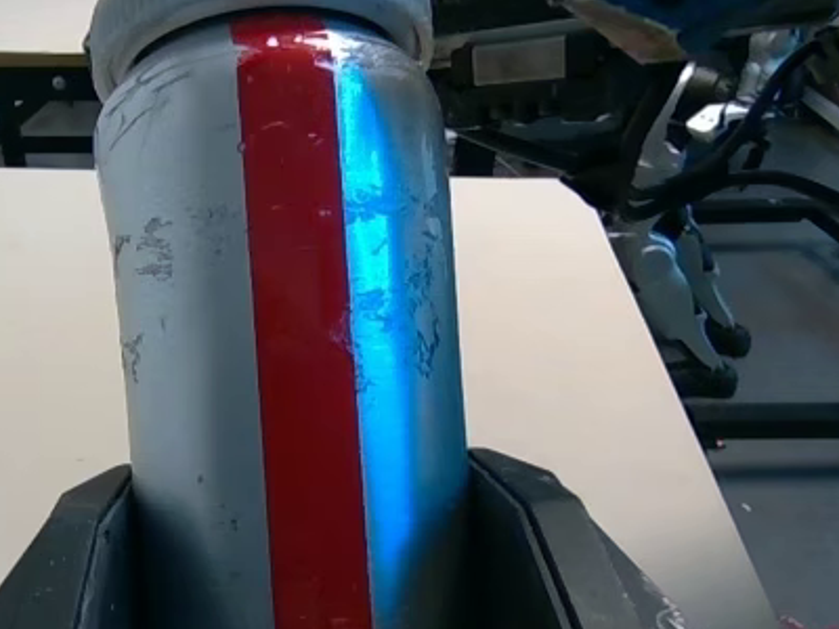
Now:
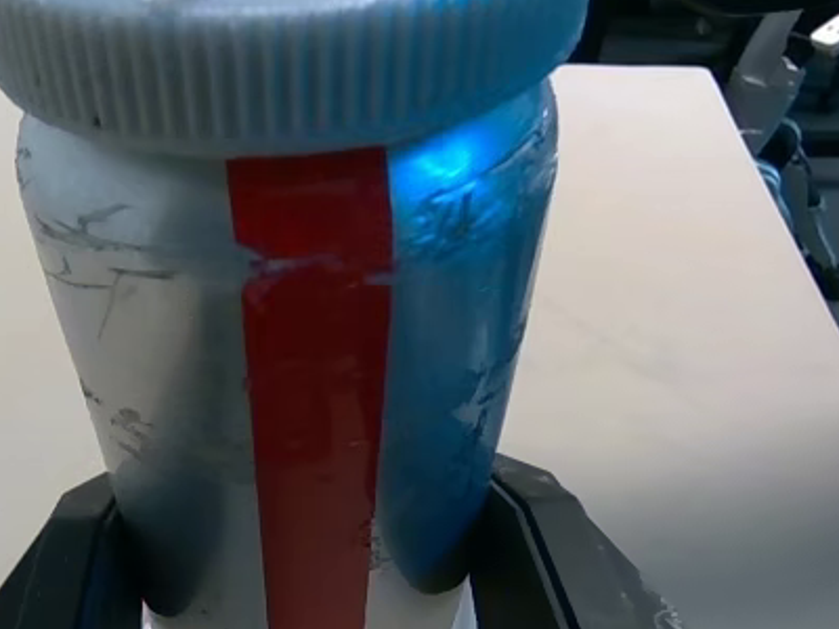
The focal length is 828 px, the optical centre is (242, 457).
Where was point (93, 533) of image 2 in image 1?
on the gripper
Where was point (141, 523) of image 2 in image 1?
on the gripper
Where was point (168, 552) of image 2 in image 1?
on the gripper
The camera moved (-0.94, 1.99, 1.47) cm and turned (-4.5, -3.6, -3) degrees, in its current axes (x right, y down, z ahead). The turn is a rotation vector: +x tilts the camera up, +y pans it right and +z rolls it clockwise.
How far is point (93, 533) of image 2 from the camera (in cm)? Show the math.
Same point in image 1: it moves with the camera, so can't triangulate
Depth by eye ~ 9.8 cm
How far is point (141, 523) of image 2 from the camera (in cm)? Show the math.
Same point in image 1: it moves with the camera, so can't triangulate
Depth by eye ~ 9.8 cm
